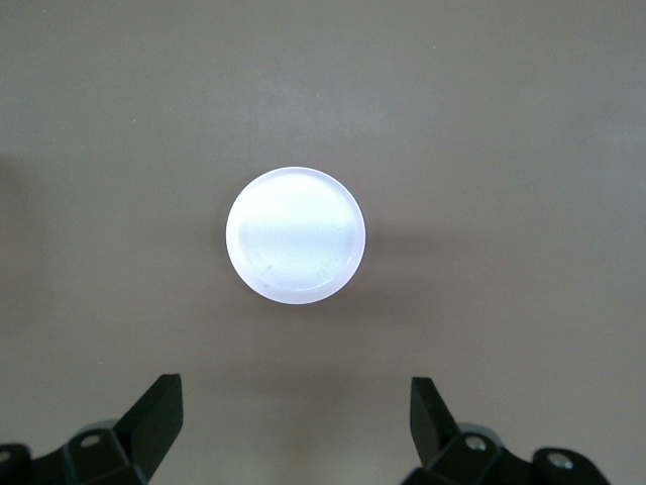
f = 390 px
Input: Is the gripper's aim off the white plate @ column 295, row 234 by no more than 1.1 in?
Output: no
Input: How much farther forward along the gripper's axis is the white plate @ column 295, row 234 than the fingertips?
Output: Looks like 0.370 m.
